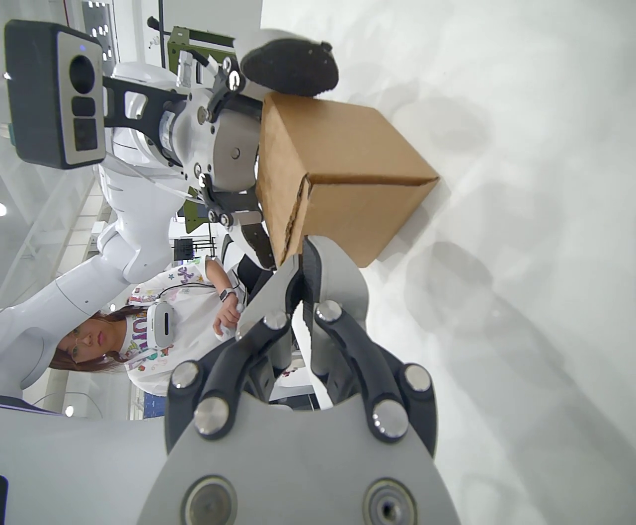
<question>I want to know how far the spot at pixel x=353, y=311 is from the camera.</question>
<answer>90 millimetres</answer>
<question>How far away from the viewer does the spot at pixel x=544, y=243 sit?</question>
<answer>91 millimetres</answer>
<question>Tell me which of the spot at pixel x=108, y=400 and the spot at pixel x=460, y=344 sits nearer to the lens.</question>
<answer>The spot at pixel x=460, y=344</answer>
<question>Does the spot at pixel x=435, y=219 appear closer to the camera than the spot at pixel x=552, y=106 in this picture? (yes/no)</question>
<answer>No</answer>
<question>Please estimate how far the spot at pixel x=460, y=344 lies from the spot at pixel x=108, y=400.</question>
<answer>5216 millimetres</answer>
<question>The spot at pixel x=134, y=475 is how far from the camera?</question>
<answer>309 millimetres</answer>
